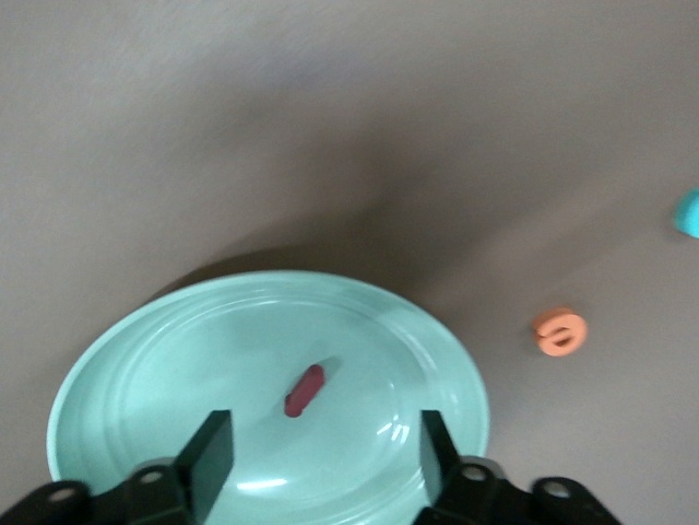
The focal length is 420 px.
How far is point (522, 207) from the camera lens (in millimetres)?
190

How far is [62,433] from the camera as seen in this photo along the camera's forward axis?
0.176 metres

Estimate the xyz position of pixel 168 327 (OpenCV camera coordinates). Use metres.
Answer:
(-0.076, 0.025, 0.175)

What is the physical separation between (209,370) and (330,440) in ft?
0.246

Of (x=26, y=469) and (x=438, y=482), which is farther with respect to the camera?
(x=26, y=469)

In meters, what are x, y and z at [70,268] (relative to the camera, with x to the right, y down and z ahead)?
(-0.116, 0.000, 0.172)

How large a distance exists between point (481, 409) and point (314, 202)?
123mm

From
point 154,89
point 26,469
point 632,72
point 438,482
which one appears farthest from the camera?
point 26,469

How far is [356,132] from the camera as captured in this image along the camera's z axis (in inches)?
6.56

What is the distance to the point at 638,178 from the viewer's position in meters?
0.192

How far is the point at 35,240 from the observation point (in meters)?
0.166

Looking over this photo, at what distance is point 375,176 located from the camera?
0.573 feet

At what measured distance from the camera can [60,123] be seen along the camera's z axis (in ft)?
0.495

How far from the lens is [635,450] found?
0.270 m

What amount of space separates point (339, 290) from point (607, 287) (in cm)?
14.3

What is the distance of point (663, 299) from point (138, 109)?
0.865 feet

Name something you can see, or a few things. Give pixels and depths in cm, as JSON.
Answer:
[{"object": "green plate", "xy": [143, 377], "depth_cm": 18.8}]

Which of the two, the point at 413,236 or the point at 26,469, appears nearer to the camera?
the point at 413,236
